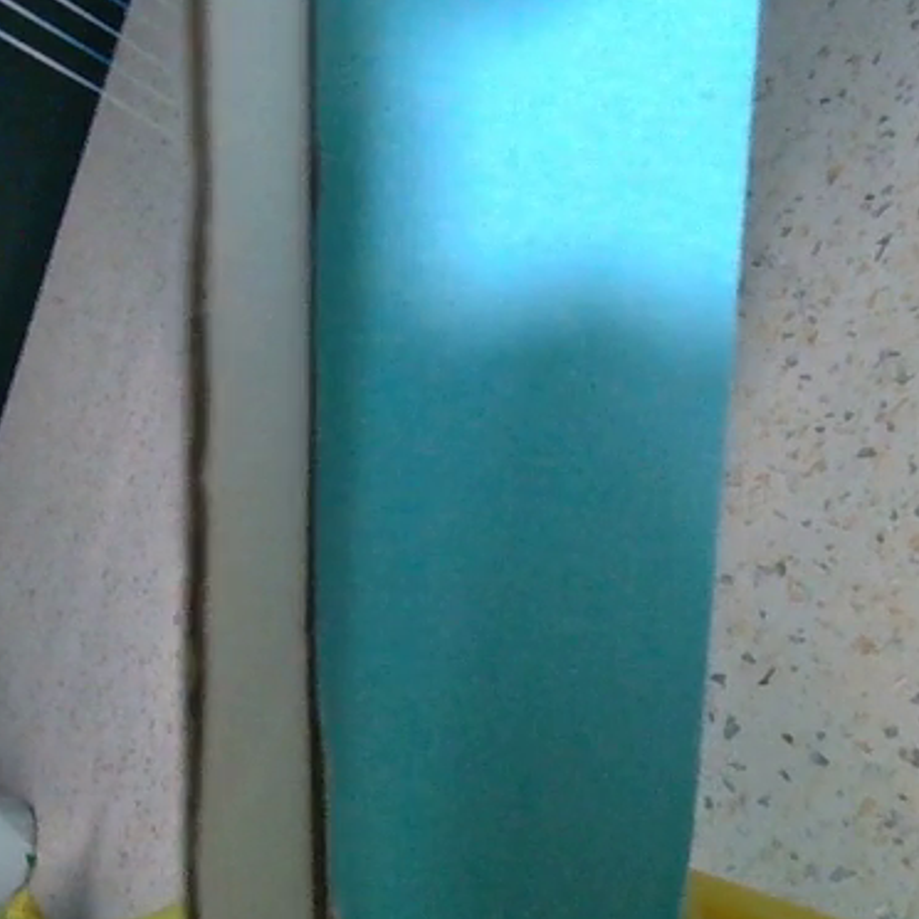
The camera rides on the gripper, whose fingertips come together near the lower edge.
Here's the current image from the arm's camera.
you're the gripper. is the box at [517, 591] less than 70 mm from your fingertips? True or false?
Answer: true
